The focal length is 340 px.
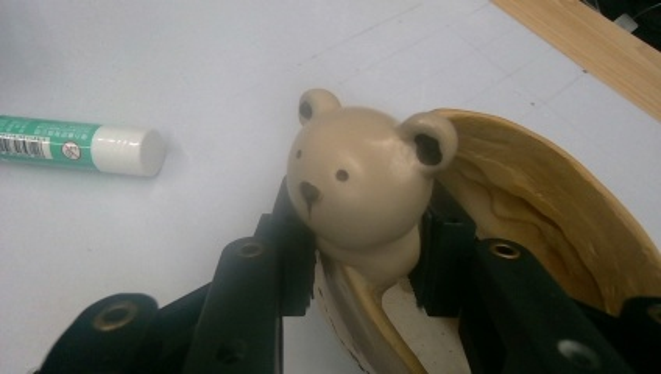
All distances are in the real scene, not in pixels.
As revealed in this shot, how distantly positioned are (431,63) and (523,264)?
20.2 cm

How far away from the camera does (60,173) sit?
0.622ft

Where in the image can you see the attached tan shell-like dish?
[544, 211]

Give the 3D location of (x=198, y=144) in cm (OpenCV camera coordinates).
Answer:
(-7.8, -2.5, 20.1)

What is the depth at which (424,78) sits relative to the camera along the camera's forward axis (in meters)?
0.230

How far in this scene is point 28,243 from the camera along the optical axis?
172mm

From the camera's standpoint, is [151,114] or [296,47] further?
[296,47]

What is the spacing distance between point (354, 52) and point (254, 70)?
2.79 inches

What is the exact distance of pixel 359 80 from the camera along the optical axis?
0.227 meters

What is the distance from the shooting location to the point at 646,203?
0.194 metres

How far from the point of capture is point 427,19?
256 millimetres

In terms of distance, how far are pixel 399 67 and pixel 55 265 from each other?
231 mm

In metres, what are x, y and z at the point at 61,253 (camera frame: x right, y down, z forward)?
(-0.136, 0.034, 0.170)

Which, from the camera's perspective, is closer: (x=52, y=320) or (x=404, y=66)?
(x=52, y=320)

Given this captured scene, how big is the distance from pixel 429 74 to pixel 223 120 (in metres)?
0.141

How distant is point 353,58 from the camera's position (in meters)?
0.236

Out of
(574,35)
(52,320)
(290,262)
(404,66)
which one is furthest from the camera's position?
(574,35)

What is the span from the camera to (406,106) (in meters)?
0.219
